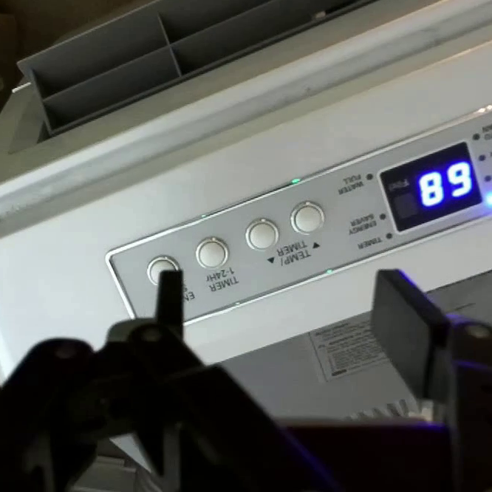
the display how wide
Give it in mm. Roughly is fine. Digits only.
40

camera to the display distance pls
Give it in mm. Roughly is fine. Digits only.
252

